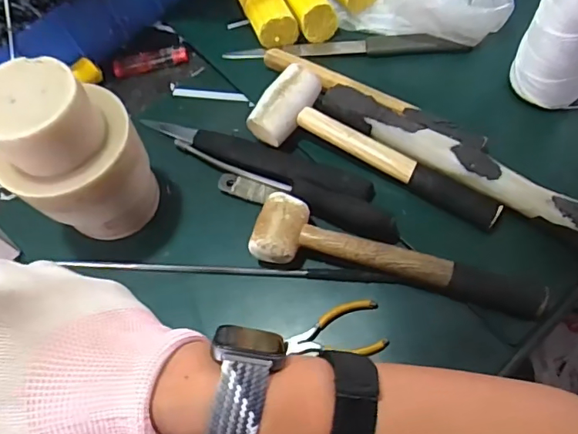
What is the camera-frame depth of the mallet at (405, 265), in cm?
42.8
